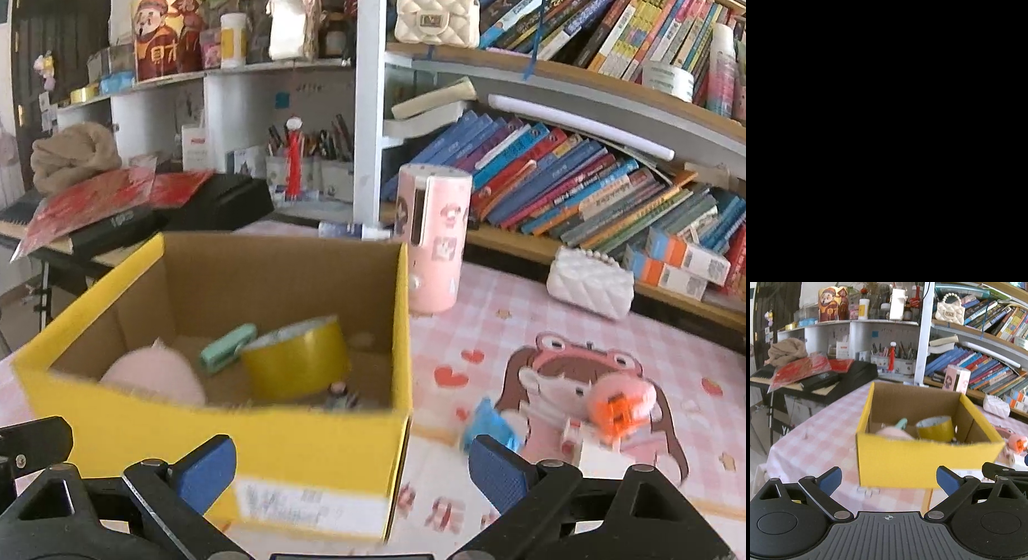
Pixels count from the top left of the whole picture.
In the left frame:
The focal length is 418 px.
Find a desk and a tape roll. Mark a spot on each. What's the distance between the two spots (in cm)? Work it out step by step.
Desk: at (561, 327), depth: about 46.9 cm
Tape roll: at (299, 358), depth: about 30.2 cm
Difference in the image plane: about 29.9 cm
Depth difference = 46.9 - 30.2 = 16.7 cm
Total distance = sqrt(difference in the image plane^2 + depth difference^2) = sqrt(29.9^2 + 16.7^2) = 34.2 cm
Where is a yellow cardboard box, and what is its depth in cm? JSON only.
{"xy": [277, 451], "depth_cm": 19.7}
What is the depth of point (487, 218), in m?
0.65
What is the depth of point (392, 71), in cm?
61.1
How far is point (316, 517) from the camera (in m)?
0.23
